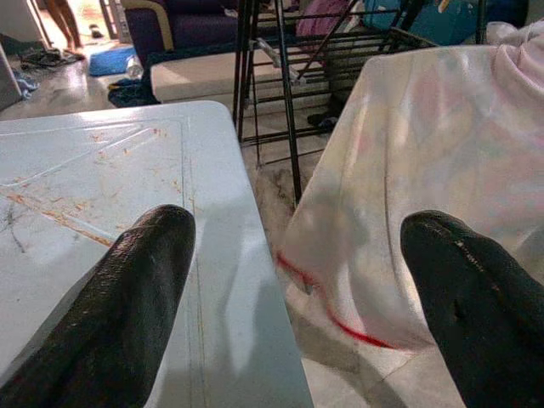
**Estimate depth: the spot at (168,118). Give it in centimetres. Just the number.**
28.5

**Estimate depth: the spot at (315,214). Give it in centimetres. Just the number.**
51.7

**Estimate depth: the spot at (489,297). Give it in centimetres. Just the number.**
6.6

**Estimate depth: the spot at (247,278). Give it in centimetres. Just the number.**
15.1

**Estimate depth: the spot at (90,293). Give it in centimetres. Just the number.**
6.1

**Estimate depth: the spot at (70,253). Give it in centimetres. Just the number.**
15.9

